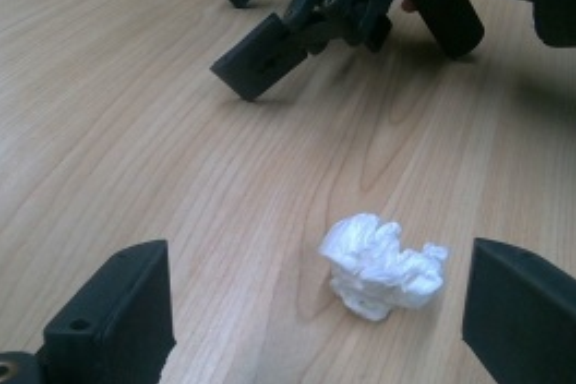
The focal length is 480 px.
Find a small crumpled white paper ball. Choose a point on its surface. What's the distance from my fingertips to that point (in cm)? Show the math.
Where the fingertips would meet: at (311, 275), depth ≈ 11.4 cm
Small crumpled white paper ball: at (382, 267), depth ≈ 14.2 cm
Ahead = object depth − fingertip depth = 14.2 − 11.4 = 2.8 cm
Right of the fingertips ≈ 2.4 cm
Down from the fingertips ≈ -0.1 cm
Distance = √(ahead² + right² + down²) = √(2.8² + 2.4² + (-0.1)²) = 3.7 cm
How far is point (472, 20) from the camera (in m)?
0.25
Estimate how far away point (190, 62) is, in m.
0.25
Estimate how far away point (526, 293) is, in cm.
8.3
